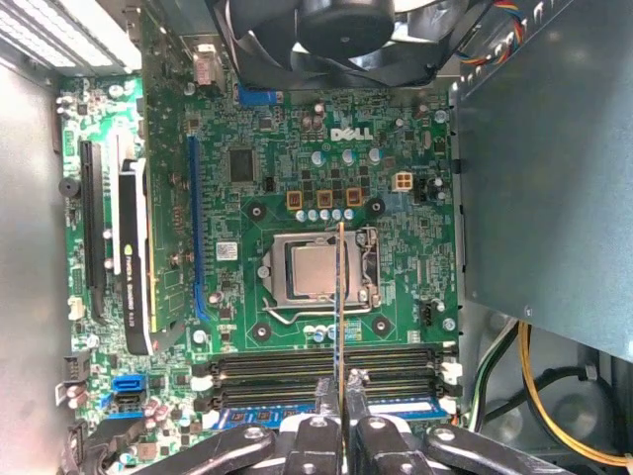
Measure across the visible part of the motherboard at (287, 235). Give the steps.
True size ≈ 24.5 cm
Edges: (66, 241), (454, 232)
Size in pixels = √((454 − 66)² + (241 − 232)²) = 388 px
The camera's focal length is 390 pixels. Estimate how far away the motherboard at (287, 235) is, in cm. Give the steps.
Distance = focal length × true size ÷ size in pixels = 390 × 24.5 ÷ 388 = 24.6 cm
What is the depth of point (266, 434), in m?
0.100
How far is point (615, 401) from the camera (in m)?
0.260
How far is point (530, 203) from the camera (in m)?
0.180
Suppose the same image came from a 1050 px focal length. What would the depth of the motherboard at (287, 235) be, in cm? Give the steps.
Distance = focal length × true size ÷ size in pixels = 1050 × 24.5 ÷ 388 = 66.3 cm
